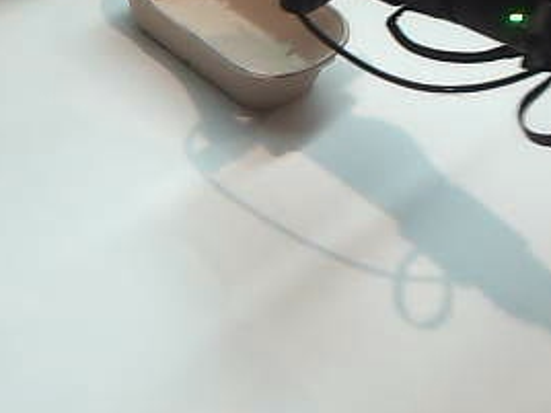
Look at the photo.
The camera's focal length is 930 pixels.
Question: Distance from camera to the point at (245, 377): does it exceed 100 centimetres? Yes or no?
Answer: No.

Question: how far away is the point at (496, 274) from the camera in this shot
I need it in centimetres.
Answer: 61.8 centimetres.

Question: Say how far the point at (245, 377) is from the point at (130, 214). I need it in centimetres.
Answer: 13.7 centimetres.

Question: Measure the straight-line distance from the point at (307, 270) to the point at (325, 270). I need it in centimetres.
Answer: 1.2 centimetres.

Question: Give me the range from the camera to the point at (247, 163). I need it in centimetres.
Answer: 65.0 centimetres.

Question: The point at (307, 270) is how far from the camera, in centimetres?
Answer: 59.5 centimetres.

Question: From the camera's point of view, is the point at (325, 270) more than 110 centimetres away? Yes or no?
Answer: No.

